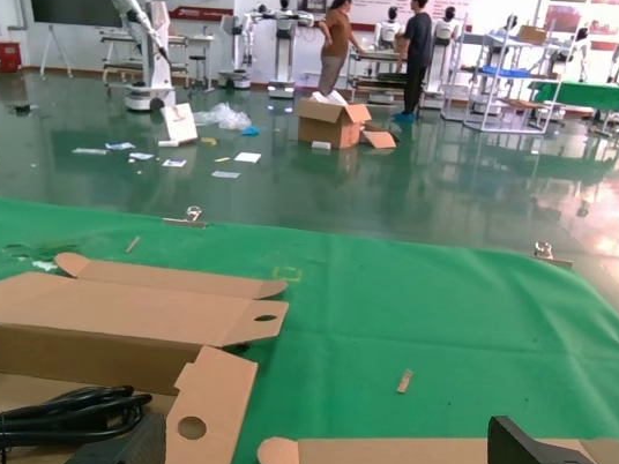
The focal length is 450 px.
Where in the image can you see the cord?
(32, 420)

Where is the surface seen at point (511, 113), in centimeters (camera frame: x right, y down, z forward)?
(239.1, -140.7, 539.0)

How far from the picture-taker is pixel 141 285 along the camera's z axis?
573mm

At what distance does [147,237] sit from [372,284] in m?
0.353

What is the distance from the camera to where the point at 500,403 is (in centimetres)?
43.4

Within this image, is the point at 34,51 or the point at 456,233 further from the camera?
the point at 34,51

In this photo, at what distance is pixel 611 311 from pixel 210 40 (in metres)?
6.306

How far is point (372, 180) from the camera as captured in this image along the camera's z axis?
3.572 meters

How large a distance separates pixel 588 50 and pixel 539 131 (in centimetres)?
106.4

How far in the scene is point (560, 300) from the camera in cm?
60.6

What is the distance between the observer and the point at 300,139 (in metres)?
4.460

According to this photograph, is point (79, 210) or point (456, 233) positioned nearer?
point (79, 210)

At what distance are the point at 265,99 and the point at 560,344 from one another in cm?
591.3

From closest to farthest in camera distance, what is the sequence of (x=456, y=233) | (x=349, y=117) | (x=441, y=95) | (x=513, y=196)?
(x=456, y=233), (x=513, y=196), (x=349, y=117), (x=441, y=95)

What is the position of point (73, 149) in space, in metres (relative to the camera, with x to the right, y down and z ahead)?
(-1.986, -0.696, 3.745)

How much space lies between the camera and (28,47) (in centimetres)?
597.1

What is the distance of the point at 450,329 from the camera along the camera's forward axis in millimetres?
535

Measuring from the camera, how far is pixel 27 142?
12.435 feet
